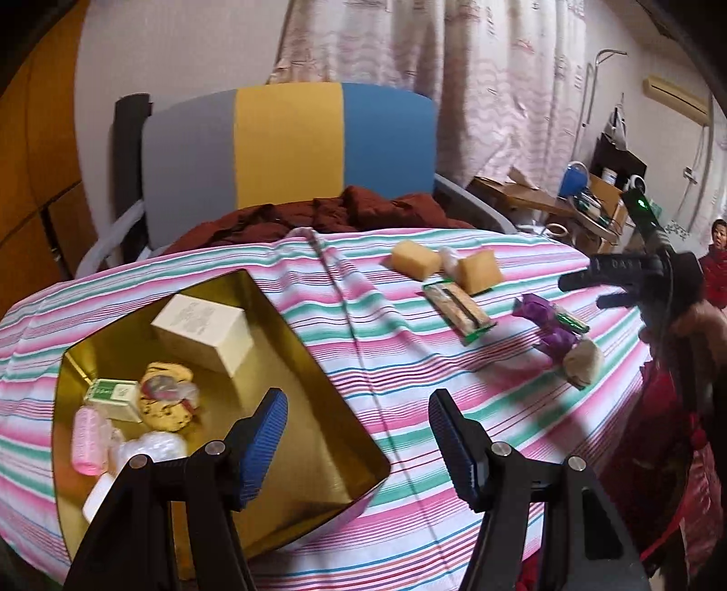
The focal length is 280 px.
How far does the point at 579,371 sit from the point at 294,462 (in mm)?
343

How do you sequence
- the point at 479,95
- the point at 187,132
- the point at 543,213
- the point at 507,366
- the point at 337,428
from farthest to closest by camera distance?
the point at 543,213 → the point at 479,95 → the point at 187,132 → the point at 507,366 → the point at 337,428

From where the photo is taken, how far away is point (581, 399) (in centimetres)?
25.8

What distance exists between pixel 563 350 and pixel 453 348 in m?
0.17

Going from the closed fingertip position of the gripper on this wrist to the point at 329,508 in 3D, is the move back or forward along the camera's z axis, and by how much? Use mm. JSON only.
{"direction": "forward", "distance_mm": 47}

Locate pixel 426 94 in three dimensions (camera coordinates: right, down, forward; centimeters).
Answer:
(29.0, -93.5, 87.0)

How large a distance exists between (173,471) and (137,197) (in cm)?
118.2

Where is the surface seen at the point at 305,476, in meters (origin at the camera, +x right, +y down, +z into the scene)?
(-0.041, 0.127, 0.196)

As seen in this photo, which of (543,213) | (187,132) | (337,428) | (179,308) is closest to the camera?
(337,428)

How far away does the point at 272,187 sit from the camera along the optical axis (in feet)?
2.80

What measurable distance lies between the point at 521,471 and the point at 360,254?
422 mm

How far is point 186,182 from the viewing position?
0.76 meters

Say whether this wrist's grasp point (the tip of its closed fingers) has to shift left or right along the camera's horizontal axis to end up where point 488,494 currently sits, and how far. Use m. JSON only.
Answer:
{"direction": "right", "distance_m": 0.037}

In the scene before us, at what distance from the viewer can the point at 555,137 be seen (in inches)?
40.67

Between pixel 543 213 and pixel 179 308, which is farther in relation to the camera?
pixel 543 213

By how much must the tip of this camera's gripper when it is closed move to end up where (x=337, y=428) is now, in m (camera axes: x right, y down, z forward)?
(-0.016, 0.060, 0.096)

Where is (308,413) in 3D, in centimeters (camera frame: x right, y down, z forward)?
(-4.3, 8.6, 23.8)

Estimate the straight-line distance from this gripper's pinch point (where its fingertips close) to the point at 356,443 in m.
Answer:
0.09

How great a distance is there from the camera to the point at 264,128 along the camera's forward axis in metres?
0.74

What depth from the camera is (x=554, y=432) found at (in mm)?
228

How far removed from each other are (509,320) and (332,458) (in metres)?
0.31

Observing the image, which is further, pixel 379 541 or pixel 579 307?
pixel 579 307

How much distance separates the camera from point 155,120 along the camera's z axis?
61.2 centimetres

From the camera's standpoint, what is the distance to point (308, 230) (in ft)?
1.59

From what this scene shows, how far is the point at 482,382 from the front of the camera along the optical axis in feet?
0.91

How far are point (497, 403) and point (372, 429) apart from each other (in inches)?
5.41
